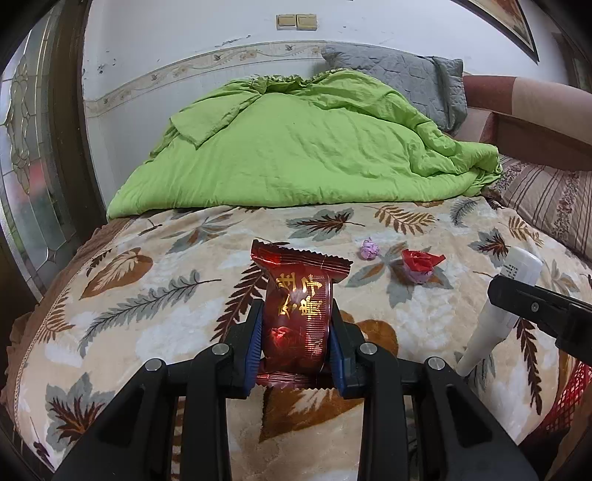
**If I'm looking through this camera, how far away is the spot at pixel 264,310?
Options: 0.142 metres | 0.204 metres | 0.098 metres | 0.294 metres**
0.098 metres

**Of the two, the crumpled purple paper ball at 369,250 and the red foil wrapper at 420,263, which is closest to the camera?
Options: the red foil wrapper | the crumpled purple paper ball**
the red foil wrapper

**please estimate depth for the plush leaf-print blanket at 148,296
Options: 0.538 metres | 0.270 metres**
0.270 metres

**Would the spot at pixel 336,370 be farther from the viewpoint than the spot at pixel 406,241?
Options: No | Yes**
No

